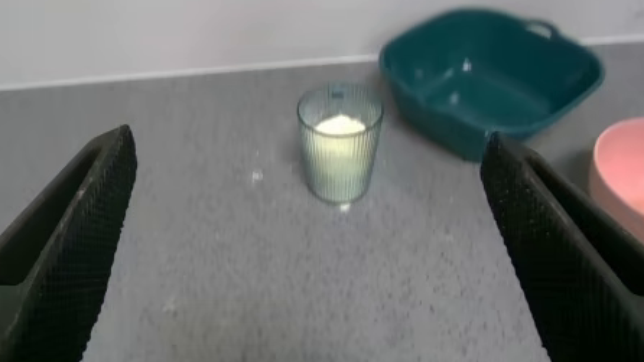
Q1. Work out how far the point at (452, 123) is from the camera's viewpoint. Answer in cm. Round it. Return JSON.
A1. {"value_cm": 50}

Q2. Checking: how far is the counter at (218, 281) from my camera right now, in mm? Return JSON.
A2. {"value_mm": 453}

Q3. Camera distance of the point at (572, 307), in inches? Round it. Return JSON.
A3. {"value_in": 4}

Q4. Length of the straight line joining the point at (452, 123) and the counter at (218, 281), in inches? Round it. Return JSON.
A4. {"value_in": 11}

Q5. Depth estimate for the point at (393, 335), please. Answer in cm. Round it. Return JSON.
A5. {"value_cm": 42}

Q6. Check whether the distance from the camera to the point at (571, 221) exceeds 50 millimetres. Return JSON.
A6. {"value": true}

